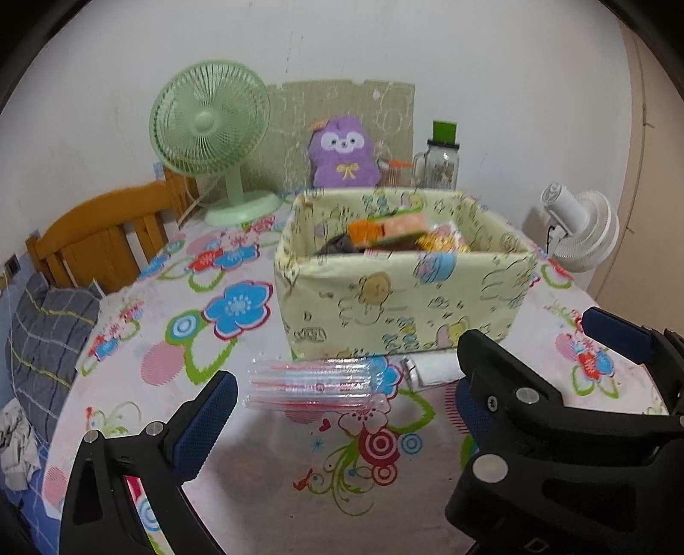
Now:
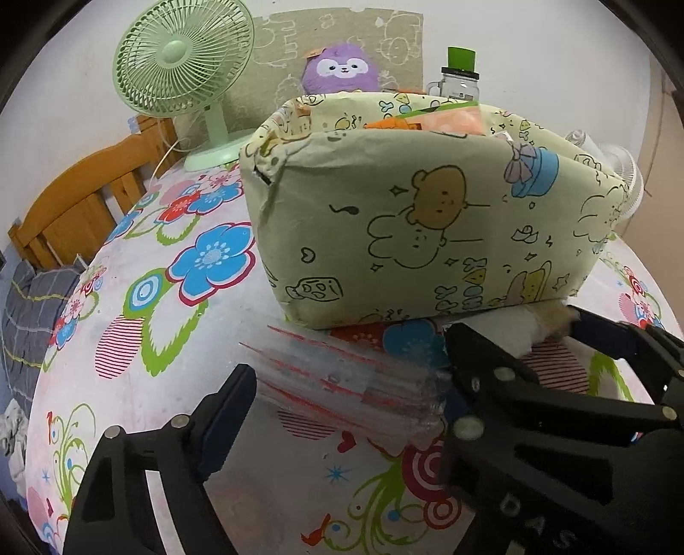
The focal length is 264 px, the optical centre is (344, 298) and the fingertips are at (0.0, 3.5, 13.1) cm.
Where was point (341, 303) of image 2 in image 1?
[325, 343]
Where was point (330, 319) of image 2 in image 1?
[319, 353]
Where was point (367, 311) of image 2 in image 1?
[341, 349]
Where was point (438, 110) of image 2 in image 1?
[395, 215]
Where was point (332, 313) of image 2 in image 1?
[321, 349]
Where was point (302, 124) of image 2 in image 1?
[307, 216]
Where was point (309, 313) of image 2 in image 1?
[307, 348]
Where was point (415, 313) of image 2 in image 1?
[372, 351]
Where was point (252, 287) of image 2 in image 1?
[268, 331]
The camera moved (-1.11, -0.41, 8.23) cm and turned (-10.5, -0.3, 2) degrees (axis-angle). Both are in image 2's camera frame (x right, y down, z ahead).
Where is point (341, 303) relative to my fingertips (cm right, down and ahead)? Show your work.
Same point in image 1: (325, 343)
Lens distortion: small
With the camera's turn undone = (325, 343) rotated by (10.5, 0.3, -2) degrees = (327, 295)
Disparity in x = 327 - 341 = -14 px
Pixels from centre = 327 - 344 = -17 px
Depth = (focal length × move right - pixels from centre × move ahead) / disparity = (264 × (-1.11) - (-17) × 8.23) / (-14) = (-293.04 - (-139.91)) / (-14) = -153.13 / (-14) = 10.9 cm
Right of the camera = (x - centre x) × depth / focal length = (341 - 344) × 10.9 / 264 = -0.1 cm
Down from the camera = (y - centre y) × depth / focal length = (303 - 298) × 10.9 / 264 = 0.2 cm
Offset = (right, down, depth) - fingertips = (-0.1, 0.2, 10.9) - (0.0, 3.5, 13.1) = (-0.1, -3.3, -2.2) cm
Would closing now pinch that exact spot? no
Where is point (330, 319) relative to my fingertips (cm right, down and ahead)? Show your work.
Same point in image 1: (319, 353)
Lens distortion: small
With the camera's turn undone = (319, 353) rotated by (10.5, 0.3, -2) degrees = (322, 305)
Disparity in y = 305 - 319 = -14 px
Pixels from centre = 305 - 298 = 7 px
Depth = (focal length × move down - pixels from centre × move ahead) / disparity = (264 × (-0.41) - 7 × 8.23) / (-14) = (-108.24 - 57.61) / (-14) = -165.85 / (-14) = 11.8 cm
Right of the camera = (x - centre x) × depth / focal length = (330 - 344) × 11.8 / 264 = -0.6 cm
Down from the camera = (y - centre y) × depth / focal length = (319 - 298) × 11.8 / 264 = 0.9 cm
Offset = (right, down, depth) - fingertips = (-0.6, 0.9, 11.8) - (0.0, 3.5, 13.1) = (-0.6, -2.6, -1.3) cm
Would closing now pinch that exact spot? no
